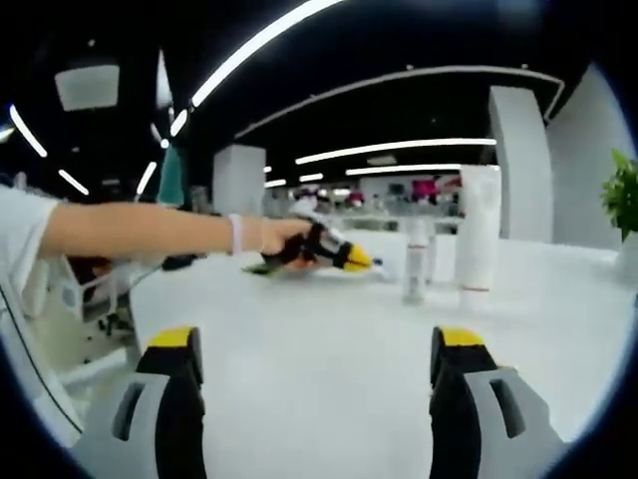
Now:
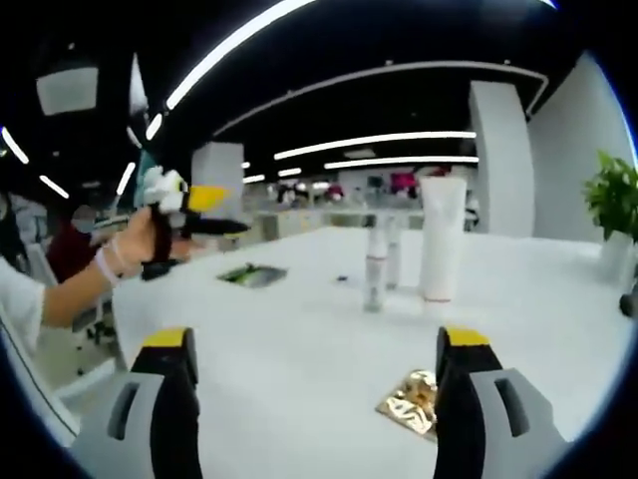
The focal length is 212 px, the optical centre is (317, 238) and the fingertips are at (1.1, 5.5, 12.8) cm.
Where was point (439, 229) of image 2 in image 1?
[478, 218]
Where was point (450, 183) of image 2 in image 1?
[487, 168]
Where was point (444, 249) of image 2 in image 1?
[483, 240]
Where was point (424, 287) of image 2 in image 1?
[461, 280]
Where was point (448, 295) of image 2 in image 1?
[487, 285]
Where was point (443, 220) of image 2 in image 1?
[482, 207]
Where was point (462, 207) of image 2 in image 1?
[498, 195]
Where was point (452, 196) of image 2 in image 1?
[490, 181]
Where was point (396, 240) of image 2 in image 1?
[432, 235]
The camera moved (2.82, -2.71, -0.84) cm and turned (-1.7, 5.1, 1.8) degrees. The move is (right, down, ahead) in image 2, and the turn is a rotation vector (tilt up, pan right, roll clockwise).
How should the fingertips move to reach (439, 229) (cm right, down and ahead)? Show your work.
Match in image 1: (478, 218)
Lens distortion: too large to triangulate
Estimated depth ≈ 22.1 cm
Right of the camera ≈ 14.3 cm
Down from the camera ≈ -1.1 cm
From the fingertips = (right, down, depth) - fingertips = (14.3, -1.1, 22.1) - (1.1, 5.5, 12.8) = (13.2, -6.6, 9.3) cm
Between the fingers? no
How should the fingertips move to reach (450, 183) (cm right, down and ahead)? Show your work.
Match in image 1: (487, 168)
Lens distortion: too large to triangulate
Estimated depth ≈ 20.9 cm
Right of the camera ≈ 15.6 cm
Down from the camera ≈ -6.5 cm
From the fingertips = (right, down, depth) - fingertips = (15.6, -6.5, 20.9) - (1.1, 5.5, 12.8) = (14.5, -12.0, 8.1) cm
Between the fingers? no
